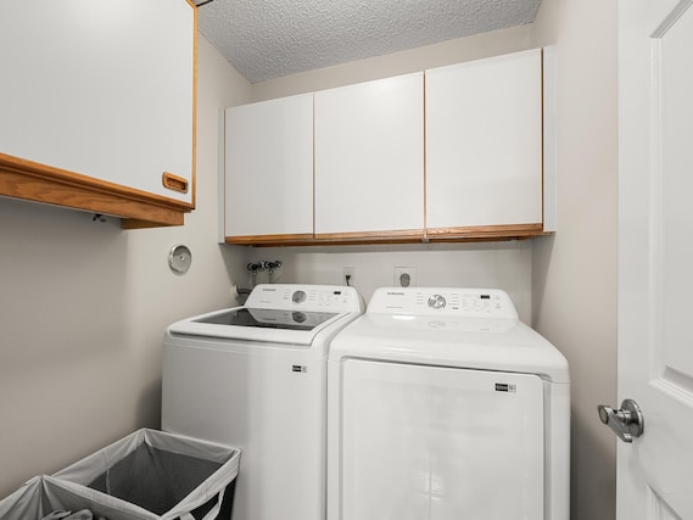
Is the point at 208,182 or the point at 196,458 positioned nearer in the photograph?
the point at 196,458

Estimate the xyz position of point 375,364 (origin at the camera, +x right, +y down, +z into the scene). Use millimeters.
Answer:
(95, 352, 1020)

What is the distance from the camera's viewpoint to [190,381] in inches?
45.7

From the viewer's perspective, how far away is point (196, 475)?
113 centimetres

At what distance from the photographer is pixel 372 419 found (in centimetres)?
101

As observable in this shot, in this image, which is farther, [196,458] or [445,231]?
[445,231]

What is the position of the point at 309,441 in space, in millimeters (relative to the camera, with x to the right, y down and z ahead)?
(-128, 618, 1025)

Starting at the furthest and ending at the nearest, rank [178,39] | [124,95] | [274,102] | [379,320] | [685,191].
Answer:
1. [274,102]
2. [379,320]
3. [178,39]
4. [124,95]
5. [685,191]

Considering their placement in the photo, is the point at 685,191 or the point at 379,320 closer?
the point at 685,191

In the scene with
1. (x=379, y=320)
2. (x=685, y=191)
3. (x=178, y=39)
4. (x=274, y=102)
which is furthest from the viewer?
(x=274, y=102)

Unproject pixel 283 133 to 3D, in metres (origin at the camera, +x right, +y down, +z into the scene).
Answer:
(-0.36, -0.71, 1.68)

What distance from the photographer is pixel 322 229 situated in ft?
5.38

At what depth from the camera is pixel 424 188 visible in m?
1.50

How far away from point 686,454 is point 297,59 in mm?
2219

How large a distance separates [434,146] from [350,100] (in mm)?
507

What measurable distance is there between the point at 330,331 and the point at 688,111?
1036mm

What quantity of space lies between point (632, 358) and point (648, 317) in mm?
105

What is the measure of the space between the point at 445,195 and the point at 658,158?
93 centimetres

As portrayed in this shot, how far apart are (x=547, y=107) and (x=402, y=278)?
1.06 meters

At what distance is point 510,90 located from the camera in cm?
137

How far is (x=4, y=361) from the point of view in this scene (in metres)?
0.88

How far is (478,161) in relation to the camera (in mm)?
1418

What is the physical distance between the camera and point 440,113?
1.46 metres
